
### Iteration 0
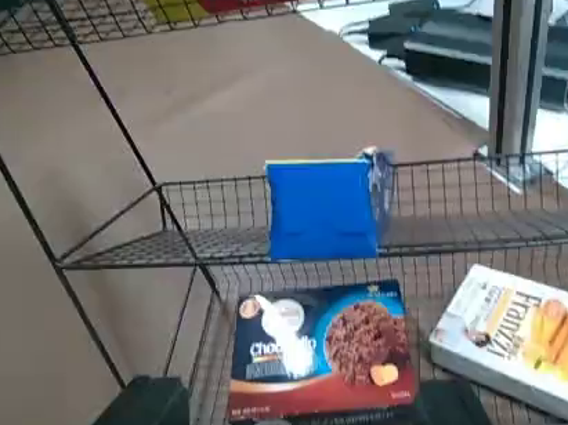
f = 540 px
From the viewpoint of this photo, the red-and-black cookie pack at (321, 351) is 18.0in away.
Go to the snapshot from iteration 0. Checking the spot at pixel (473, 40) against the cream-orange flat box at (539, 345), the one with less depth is the cream-orange flat box at (539, 345).
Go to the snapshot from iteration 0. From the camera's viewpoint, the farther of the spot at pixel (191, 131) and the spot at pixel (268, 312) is the spot at pixel (191, 131).

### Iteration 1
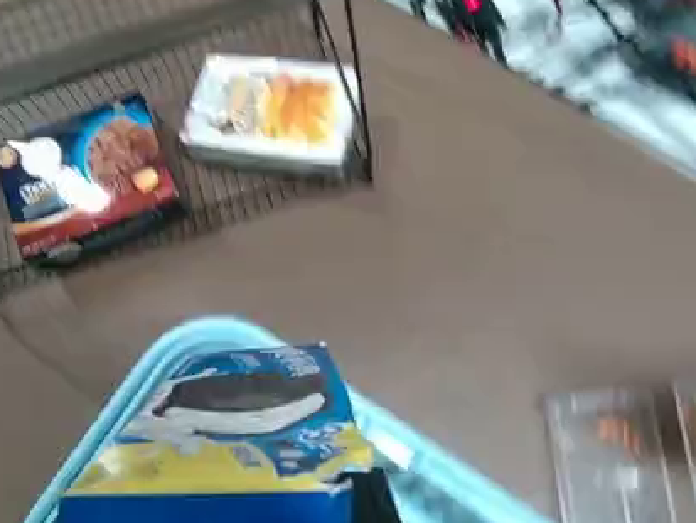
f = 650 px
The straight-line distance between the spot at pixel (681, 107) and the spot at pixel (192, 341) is 20.3in.
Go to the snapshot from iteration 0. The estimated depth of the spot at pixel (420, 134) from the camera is 28.2in.

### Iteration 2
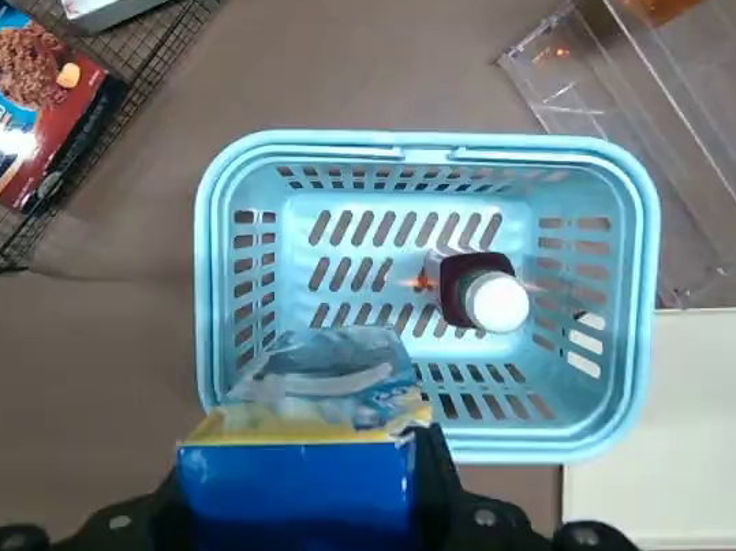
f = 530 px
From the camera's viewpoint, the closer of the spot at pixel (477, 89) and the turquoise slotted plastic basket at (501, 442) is the turquoise slotted plastic basket at (501, 442).
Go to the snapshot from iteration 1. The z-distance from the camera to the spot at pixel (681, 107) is 25.7in.
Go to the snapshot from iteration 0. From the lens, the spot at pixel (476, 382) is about 18.0in away.
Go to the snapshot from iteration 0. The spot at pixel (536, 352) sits 16.5in from the camera.
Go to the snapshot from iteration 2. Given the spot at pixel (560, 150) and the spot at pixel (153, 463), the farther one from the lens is the spot at pixel (153, 463).
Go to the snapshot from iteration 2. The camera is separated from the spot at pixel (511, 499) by 22.7in.
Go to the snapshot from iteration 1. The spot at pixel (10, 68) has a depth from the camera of 22.8in.
